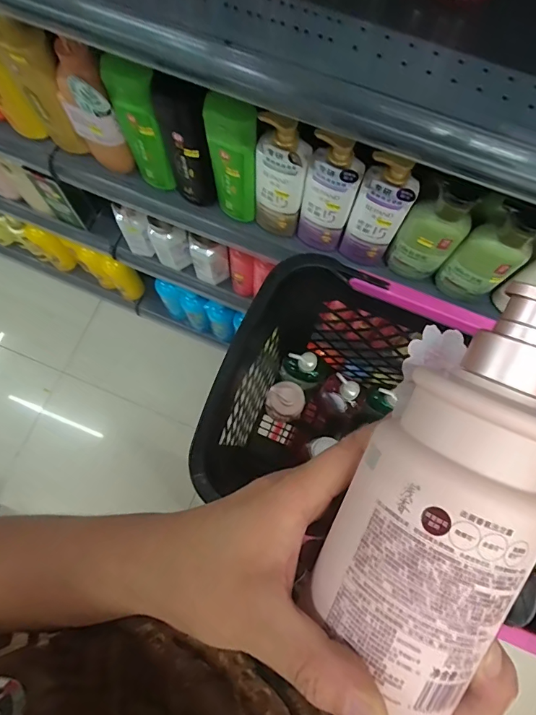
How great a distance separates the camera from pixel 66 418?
1562 mm

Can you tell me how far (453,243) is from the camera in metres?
0.584

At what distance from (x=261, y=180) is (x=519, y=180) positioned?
32.7cm

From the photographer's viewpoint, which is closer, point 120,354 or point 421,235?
point 421,235

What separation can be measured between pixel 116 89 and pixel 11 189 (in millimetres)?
689

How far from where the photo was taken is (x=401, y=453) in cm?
17.6

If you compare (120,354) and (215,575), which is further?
(120,354)

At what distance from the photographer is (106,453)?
1.665m

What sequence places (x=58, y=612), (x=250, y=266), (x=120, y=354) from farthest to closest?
(x=120, y=354) → (x=250, y=266) → (x=58, y=612)

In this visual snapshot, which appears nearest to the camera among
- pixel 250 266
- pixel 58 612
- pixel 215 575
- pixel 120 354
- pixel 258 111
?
pixel 215 575

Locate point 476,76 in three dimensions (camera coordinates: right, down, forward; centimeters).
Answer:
(19.7, -26.5, 39.6)

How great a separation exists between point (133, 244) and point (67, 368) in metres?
0.795

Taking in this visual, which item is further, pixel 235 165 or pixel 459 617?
pixel 235 165

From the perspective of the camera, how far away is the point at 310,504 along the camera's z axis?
8.13 inches

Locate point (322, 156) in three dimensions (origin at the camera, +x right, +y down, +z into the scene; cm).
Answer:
(7.2, -26.6, 55.3)

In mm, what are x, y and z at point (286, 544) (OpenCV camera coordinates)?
(9, 89, 200)

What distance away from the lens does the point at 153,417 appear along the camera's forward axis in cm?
166.1

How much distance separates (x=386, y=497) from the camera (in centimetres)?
17.3

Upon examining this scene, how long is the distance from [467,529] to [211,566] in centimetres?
11.6

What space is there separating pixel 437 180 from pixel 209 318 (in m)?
0.814

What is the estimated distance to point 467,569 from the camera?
0.157 meters

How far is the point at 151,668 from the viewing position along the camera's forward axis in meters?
0.276

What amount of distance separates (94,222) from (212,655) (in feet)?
3.516
